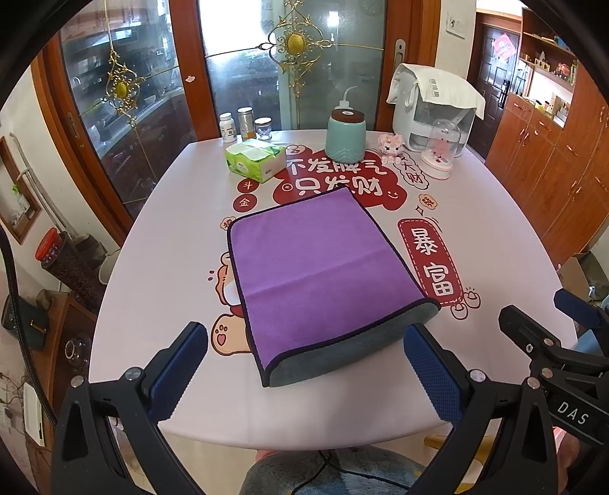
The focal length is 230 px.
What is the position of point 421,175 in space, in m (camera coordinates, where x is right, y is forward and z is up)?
(0.339, 0.584, 0.237)

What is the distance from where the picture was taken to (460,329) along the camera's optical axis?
324 millimetres

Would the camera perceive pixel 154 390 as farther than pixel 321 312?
No

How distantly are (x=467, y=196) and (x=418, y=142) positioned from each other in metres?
0.246

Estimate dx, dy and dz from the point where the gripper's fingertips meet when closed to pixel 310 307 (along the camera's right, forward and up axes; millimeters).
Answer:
(12, 228, -42)

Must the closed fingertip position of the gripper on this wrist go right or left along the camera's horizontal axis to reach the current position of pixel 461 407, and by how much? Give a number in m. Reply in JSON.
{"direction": "right", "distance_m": 0.055}

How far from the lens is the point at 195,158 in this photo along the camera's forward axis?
26.36 inches

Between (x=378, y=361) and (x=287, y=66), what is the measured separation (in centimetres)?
84.3

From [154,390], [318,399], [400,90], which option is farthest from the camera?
[400,90]

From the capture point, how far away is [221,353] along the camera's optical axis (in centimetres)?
31.8

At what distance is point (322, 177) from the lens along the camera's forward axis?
1.861 feet

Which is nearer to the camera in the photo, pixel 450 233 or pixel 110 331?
pixel 110 331

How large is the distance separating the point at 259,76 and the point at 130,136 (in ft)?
2.175

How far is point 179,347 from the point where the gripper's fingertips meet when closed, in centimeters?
7.0

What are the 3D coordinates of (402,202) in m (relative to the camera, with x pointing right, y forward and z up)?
(0.235, 0.510, 0.132)

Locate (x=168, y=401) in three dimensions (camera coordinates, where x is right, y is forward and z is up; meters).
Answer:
(-0.051, 0.065, -0.054)

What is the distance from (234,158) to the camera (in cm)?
54.8

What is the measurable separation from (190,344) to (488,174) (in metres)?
0.977

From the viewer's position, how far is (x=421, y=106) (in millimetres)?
529

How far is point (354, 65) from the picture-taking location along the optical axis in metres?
0.588

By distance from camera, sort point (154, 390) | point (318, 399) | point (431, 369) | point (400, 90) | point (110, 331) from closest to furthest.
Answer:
point (154, 390), point (431, 369), point (318, 399), point (110, 331), point (400, 90)

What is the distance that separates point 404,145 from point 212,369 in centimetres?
83.8

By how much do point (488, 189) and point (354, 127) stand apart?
493 millimetres

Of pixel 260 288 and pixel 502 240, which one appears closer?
pixel 260 288

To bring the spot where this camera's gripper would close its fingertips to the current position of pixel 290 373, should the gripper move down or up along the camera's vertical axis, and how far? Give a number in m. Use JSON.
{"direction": "down", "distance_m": 0.117}

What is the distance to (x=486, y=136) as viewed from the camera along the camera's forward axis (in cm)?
197.4

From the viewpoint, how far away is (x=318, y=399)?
0.279 meters
